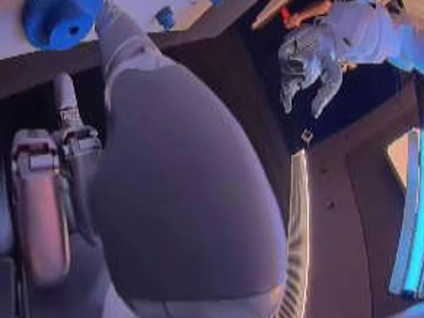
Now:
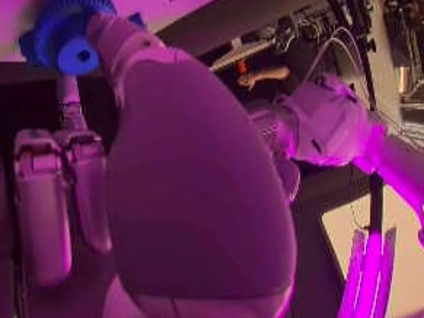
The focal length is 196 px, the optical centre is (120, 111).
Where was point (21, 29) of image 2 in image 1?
[161, 5]
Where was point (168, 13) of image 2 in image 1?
out of view
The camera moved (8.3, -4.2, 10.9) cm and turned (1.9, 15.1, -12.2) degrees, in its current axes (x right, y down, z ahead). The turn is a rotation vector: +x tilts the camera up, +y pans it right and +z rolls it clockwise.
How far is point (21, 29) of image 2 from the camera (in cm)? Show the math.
In image 1: (161, 5)
Lens distortion: too large to triangulate
Depth ≈ 12.9 cm
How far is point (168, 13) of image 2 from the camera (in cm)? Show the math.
In image 1: out of view, so can't triangulate
Depth ≈ 20.8 cm
